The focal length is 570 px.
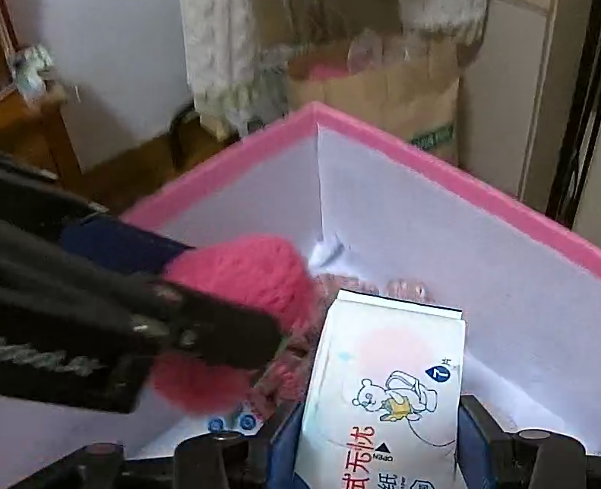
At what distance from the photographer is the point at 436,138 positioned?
1010 millimetres

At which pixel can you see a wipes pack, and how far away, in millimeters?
(381,427), 142 millimeters

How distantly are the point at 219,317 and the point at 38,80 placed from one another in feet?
2.996

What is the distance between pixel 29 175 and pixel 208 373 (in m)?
0.090

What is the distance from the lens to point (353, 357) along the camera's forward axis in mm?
156

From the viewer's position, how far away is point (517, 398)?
248mm

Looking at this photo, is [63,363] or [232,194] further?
[232,194]

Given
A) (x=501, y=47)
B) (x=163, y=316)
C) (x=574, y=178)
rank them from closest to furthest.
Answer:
(x=163, y=316) → (x=574, y=178) → (x=501, y=47)

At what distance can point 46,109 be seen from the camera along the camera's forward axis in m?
0.869

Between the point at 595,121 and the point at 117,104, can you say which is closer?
the point at 595,121

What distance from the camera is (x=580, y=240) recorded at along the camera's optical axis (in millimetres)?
193

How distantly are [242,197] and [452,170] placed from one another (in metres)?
0.099

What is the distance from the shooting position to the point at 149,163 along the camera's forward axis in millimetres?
1465

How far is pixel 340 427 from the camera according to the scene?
0.142m

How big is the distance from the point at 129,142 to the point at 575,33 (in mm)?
1082

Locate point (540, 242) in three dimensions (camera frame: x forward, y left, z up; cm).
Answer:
(20.5, -9.2, 0.1)

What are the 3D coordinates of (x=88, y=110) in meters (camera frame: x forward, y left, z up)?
(1.294, 0.523, 0.328)

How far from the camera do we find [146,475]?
0.094 meters
